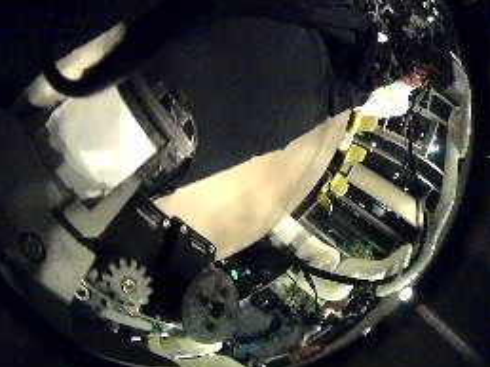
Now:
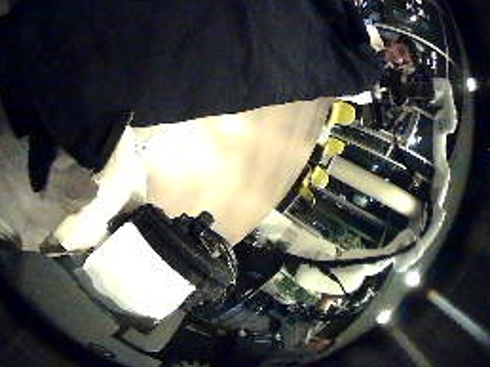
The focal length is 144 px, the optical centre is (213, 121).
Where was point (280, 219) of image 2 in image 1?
[293, 224]
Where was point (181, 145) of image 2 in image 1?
[228, 176]
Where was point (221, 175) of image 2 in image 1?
[249, 191]
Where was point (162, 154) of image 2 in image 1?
[217, 182]
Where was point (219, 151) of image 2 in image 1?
[250, 177]
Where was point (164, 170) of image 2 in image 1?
[216, 191]
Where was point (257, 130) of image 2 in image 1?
[277, 160]
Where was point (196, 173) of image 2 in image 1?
[234, 191]
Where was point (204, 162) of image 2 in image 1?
[240, 184]
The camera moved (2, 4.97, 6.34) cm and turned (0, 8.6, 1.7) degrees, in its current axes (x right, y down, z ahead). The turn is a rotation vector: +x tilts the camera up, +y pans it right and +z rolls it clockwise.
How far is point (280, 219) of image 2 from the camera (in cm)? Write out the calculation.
Same point in image 1: (293, 224)
Lens distortion: too large to triangulate
Depth ≈ 38.4 cm
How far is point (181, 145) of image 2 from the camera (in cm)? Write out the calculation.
Same point in image 1: (228, 176)
Lens distortion: small
With the camera's turn undone = (228, 176) rotated by (0, -8.6, -1.7) degrees = (208, 176)
Shift in y = 176 - 145 = 31 px
Pixels from centre = 176 - 121 = 55 px
Depth = (focal length · move down - pixels from centre · move ahead) / shift = (144 · 4.97 - 55 · 6.34) / 31 = (715.68 - 348.7) / 31 = 366.98 / 31 = 11.8 cm
